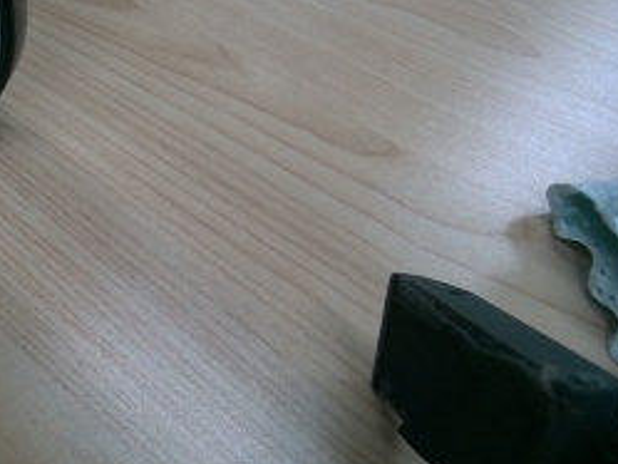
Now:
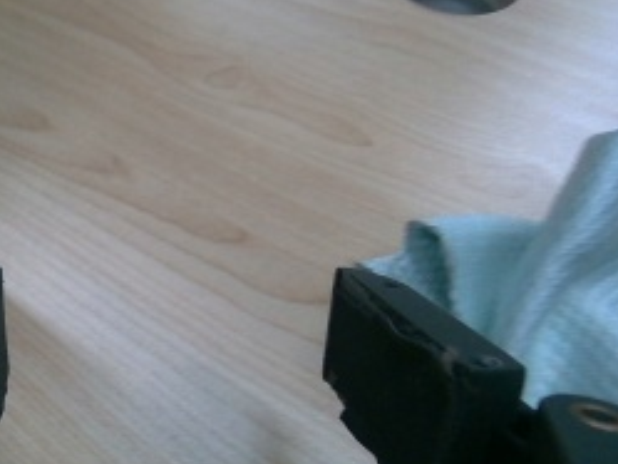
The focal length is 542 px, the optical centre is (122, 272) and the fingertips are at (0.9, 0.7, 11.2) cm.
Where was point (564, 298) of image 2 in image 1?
out of view
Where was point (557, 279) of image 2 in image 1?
out of view
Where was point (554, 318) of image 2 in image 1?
out of view
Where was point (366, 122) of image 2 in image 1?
[530, 31]
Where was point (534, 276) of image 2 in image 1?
out of view
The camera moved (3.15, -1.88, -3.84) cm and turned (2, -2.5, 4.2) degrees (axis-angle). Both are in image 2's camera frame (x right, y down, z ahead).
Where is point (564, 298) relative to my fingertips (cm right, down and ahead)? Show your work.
Same point in image 1: out of view, so can't triangulate
Depth by eye ≈ 11.8 cm
Right of the camera ≈ 9.8 cm
Down from the camera ≈ 0.6 cm
Offset = (right, down, depth) - fingertips = (9.8, 0.6, 11.8) - (0.9, 0.7, 11.2) = (8.9, -0.1, 0.6) cm
Would the fingertips close on that exact spot? no
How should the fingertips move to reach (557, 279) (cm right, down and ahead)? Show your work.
Same point in image 1: out of view, so can't triangulate
Depth by eye ≈ 11.9 cm
Right of the camera ≈ 9.7 cm
Down from the camera ≈ 0.1 cm
Offset = (right, down, depth) - fingertips = (9.7, 0.1, 11.9) - (0.9, 0.7, 11.2) = (8.8, -0.6, 0.7) cm
Would the fingertips close on that exact spot? no
